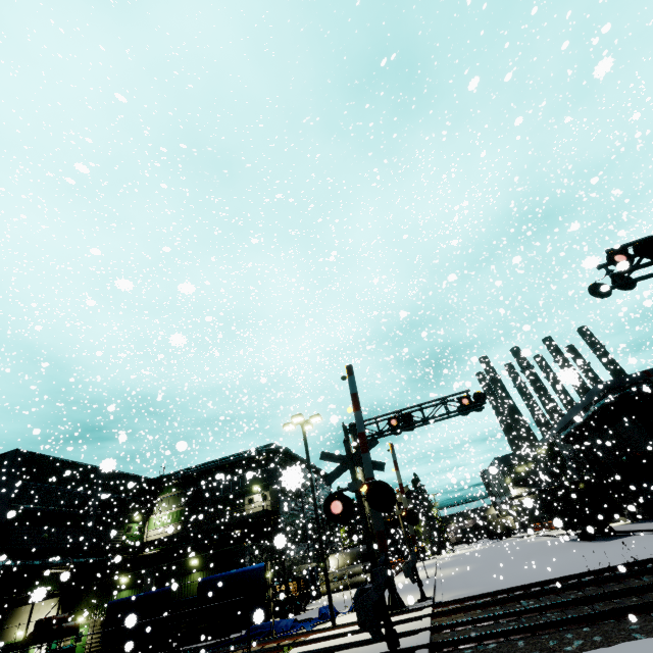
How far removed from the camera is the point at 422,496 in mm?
72375

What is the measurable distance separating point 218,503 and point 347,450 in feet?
110

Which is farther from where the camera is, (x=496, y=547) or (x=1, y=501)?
(x=496, y=547)

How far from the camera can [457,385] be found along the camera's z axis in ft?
36.8

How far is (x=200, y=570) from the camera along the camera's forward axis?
2597 cm

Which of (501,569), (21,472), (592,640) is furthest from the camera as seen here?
(21,472)

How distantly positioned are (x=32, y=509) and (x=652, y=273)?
4222 cm

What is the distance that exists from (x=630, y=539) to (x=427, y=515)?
5344 cm

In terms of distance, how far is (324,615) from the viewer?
18094mm

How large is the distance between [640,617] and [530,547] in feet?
117

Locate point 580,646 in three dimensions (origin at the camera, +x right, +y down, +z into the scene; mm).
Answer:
(5530, 6976, 7121)

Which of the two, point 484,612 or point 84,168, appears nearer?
point 84,168

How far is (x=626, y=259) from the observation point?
33.3ft

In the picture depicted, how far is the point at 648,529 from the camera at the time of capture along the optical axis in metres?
23.0

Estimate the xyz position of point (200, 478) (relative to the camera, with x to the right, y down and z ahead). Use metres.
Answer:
(-14.88, 17.90, 38.56)

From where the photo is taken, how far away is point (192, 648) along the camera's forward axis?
1762cm

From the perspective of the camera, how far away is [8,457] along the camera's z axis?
26.9m

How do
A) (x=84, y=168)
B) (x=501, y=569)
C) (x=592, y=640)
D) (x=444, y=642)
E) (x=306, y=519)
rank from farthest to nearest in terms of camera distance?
1. (x=306, y=519)
2. (x=501, y=569)
3. (x=444, y=642)
4. (x=592, y=640)
5. (x=84, y=168)

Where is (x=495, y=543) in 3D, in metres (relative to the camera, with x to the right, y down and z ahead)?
(32.18, 41.32, 62.22)

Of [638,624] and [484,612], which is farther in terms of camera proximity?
[484,612]

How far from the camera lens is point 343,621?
1558 centimetres

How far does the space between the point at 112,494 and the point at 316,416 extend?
28.8 metres

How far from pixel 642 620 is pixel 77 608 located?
37877 mm
